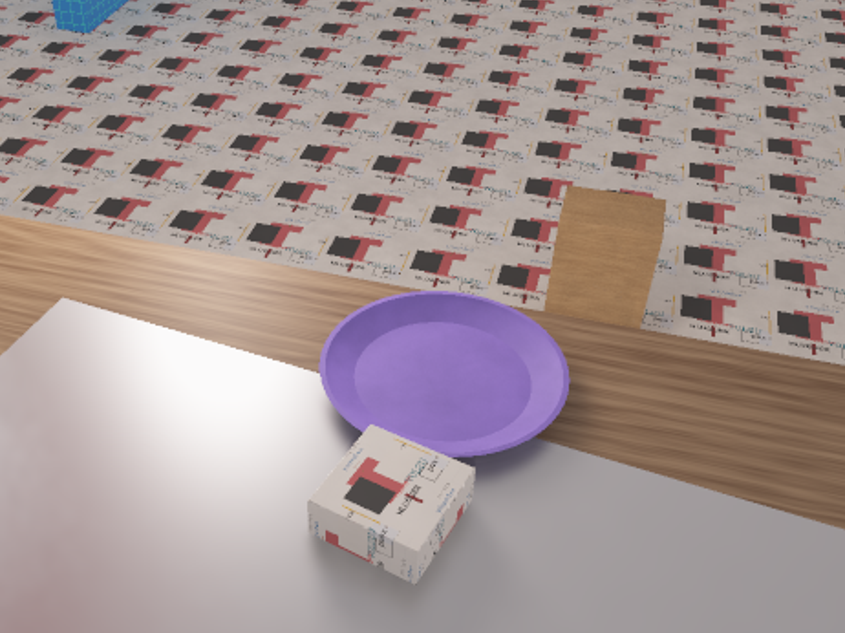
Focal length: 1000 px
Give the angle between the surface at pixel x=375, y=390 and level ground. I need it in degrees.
approx. 0 degrees

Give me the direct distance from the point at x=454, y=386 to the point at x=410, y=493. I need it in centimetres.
approx. 15.5 cm

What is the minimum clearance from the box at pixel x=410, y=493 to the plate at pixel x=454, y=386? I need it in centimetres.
approx. 0.4 cm

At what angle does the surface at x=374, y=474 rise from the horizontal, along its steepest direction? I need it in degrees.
approx. 0 degrees

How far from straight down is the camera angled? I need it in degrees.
approx. 51 degrees

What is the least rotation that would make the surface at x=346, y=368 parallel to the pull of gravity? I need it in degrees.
approx. 66 degrees

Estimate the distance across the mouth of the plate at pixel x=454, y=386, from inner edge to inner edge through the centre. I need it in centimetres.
approx. 19.6 cm

